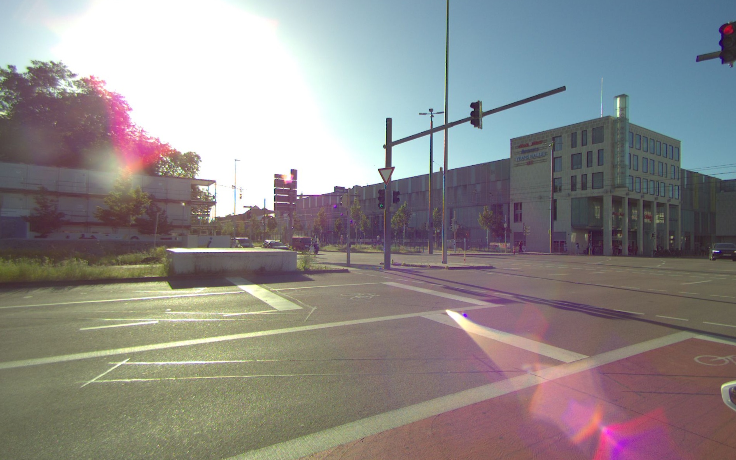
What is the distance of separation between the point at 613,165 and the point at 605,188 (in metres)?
3.73

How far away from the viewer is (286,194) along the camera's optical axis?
109ft

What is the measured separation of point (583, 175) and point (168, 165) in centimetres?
6736

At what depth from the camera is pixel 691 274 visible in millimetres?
15673

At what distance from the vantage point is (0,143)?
47.9 m

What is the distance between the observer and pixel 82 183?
133ft

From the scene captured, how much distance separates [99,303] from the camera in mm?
7373

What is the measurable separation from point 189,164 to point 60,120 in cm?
2037

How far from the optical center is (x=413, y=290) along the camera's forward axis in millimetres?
9503

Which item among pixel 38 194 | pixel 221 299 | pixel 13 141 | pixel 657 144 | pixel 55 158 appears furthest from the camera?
pixel 657 144

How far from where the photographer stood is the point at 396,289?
31.8 feet

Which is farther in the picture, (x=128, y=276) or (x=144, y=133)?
(x=144, y=133)

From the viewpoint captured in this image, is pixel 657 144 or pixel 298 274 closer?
pixel 298 274

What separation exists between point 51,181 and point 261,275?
4012 cm

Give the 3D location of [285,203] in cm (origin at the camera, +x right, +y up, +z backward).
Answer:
(-711, 220, -3300)

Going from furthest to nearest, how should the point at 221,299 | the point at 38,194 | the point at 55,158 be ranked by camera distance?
the point at 55,158, the point at 38,194, the point at 221,299

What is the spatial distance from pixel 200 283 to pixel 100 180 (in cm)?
3995

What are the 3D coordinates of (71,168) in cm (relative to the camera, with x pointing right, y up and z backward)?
(-3086, 611, -4001)

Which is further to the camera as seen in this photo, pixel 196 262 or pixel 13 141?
pixel 13 141

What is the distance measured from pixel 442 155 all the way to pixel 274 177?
17528 millimetres

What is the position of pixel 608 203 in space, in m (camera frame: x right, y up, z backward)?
(37.85, 3.92, -60.27)

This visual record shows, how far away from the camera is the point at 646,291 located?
10499 millimetres

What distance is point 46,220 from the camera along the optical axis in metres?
35.9
